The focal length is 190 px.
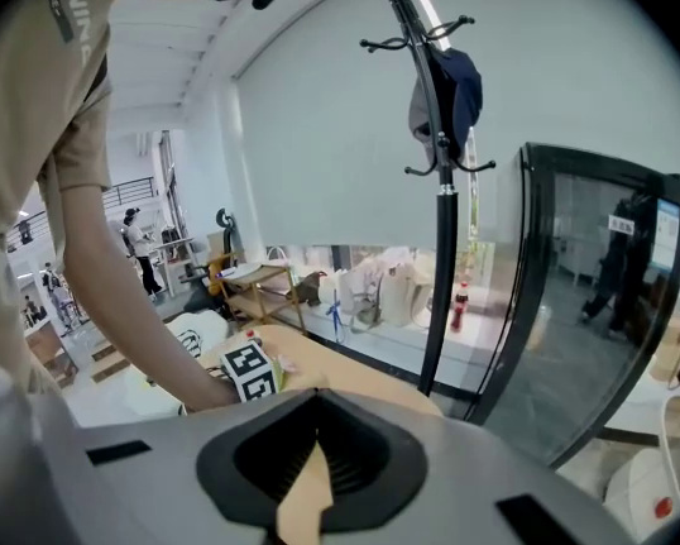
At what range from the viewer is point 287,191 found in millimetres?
1409

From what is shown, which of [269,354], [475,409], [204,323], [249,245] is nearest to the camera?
[475,409]

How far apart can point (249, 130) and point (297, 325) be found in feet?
5.979

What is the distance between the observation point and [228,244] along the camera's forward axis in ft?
5.337

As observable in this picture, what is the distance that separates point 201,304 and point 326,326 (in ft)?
3.761

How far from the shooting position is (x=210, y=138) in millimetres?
1536

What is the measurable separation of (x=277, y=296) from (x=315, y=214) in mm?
666

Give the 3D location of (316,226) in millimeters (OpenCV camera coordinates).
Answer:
(-164, -327, 1343)

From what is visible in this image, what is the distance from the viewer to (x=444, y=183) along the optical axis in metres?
0.399

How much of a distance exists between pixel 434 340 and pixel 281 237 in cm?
146.1

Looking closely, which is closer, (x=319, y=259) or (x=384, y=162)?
(x=384, y=162)

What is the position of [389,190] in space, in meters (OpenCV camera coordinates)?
(0.262, -0.429, 0.960)

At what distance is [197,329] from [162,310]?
5.207 feet

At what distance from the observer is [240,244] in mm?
1713

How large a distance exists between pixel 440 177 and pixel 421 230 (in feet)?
1.814

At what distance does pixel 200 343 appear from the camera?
3.358ft

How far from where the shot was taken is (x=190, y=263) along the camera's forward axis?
238.3cm

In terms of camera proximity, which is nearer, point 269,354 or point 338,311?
point 269,354

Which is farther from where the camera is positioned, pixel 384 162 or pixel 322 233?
pixel 322 233

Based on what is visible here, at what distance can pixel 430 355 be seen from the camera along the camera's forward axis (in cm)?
53.1

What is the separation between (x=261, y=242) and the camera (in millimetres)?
1856

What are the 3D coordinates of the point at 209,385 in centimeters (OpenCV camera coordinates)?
(-19.4, 16.5, 21.4)

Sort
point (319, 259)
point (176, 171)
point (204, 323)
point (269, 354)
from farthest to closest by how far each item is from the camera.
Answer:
point (176, 171) → point (319, 259) → point (204, 323) → point (269, 354)
